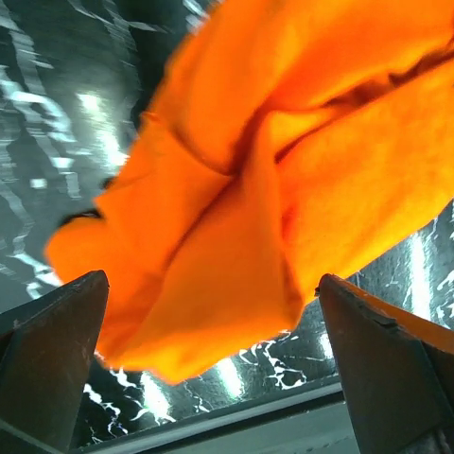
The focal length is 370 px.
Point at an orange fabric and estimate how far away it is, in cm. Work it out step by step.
Position in the image: (313, 130)
Opposite edges: (197, 34), (372, 259)
Apparent size = sqrt((372 - 197)^2 + (259 - 34)^2) = 285 px
Actual size: about 14.6 cm
Distance = focal length * actual size / apparent size = 370 * 14.6 / 285 = 19.0 cm
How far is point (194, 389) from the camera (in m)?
0.33
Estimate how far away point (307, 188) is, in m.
0.18
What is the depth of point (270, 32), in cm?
16.0
